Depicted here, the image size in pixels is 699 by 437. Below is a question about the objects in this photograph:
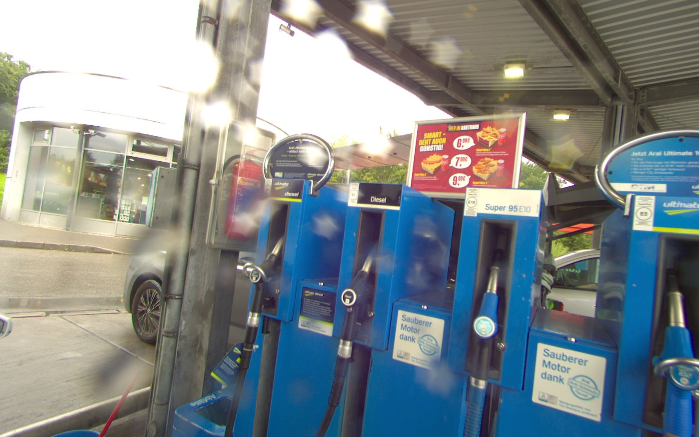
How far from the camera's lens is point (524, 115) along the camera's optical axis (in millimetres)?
1262

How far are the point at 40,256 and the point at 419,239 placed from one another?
9.95 meters

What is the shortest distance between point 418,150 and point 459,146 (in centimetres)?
23

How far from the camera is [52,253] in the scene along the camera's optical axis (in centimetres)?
866

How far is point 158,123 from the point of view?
13.0 m

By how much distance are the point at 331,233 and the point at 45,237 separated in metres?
11.8

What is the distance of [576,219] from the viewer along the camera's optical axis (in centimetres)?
203

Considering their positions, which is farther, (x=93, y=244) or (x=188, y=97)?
(x=93, y=244)

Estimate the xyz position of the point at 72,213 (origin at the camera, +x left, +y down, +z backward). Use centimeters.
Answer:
(987, -52, -1273)

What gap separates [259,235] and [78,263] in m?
8.34

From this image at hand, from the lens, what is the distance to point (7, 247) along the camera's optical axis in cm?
849

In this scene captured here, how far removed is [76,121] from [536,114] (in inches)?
618

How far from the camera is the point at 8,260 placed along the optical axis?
7205 millimetres

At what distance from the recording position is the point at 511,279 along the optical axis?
2.21 m

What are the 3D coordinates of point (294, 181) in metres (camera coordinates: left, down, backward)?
(0.20, -0.16, -1.30)

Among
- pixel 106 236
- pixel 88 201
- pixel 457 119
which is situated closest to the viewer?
pixel 457 119

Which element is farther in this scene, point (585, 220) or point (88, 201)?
point (88, 201)

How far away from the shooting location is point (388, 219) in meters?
1.22

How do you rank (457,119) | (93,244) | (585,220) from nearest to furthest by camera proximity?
(457,119)
(585,220)
(93,244)

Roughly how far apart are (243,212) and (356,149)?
12.2m

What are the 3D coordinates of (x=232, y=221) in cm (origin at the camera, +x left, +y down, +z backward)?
(62, -3, -187)

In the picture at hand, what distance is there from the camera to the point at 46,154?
14437mm
